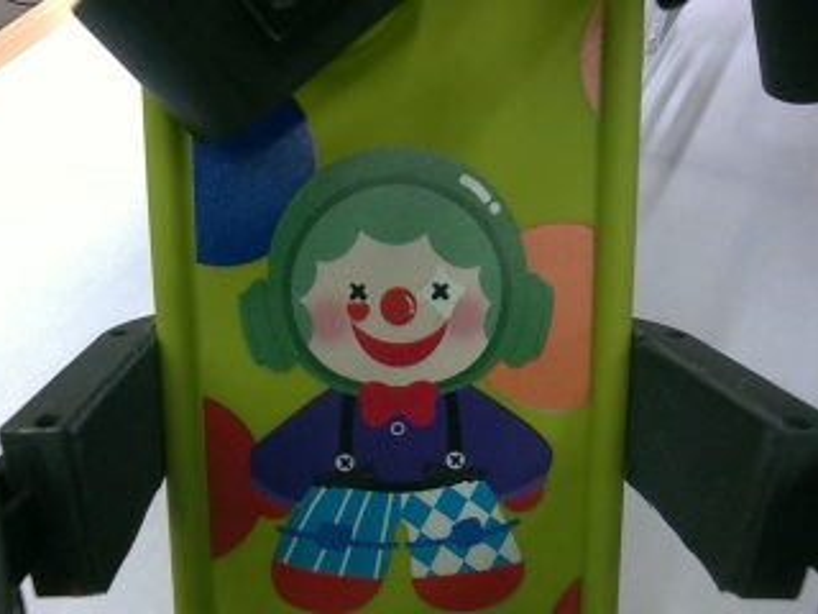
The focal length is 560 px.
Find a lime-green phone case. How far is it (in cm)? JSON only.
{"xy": [392, 236], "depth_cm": 7.8}
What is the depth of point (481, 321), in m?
0.080
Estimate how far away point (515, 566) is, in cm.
8.5
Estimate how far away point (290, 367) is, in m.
0.081
